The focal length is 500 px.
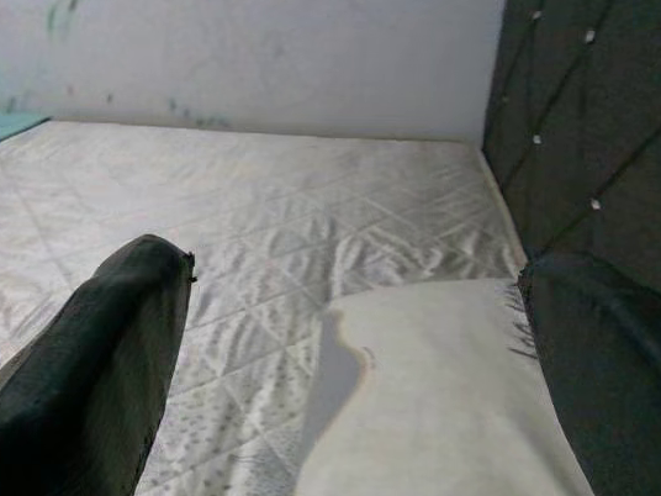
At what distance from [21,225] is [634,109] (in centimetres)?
94.3

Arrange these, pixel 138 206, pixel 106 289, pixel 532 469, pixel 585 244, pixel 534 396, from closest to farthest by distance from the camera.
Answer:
1. pixel 106 289
2. pixel 532 469
3. pixel 534 396
4. pixel 585 244
5. pixel 138 206

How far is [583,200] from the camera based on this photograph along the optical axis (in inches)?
24.35

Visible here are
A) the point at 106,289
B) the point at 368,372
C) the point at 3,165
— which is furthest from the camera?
the point at 3,165

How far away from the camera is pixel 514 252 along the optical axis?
0.830 metres

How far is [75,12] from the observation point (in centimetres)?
125.2

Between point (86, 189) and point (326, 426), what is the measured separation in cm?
82.4

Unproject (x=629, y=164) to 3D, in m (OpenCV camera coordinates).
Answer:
(0.306, -0.085, 0.520)

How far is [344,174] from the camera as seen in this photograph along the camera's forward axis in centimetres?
108.8

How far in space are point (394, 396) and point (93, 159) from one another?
1010mm

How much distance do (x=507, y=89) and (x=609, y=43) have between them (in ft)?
1.431

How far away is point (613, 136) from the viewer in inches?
22.03

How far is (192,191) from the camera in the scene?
1011 millimetres

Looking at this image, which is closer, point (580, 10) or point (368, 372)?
point (368, 372)

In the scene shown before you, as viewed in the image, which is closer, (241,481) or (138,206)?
(241,481)

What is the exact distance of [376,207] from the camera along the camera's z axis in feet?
3.146

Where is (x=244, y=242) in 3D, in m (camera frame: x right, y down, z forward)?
(-0.145, -0.009, 0.851)

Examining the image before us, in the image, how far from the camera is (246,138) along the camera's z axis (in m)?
1.270

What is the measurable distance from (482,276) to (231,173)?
58.6cm

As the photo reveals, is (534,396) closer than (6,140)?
Yes

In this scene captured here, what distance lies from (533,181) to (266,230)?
1.478ft

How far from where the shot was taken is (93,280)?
7.5 cm

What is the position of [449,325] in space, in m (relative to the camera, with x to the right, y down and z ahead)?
(0.106, 0.069, 0.453)
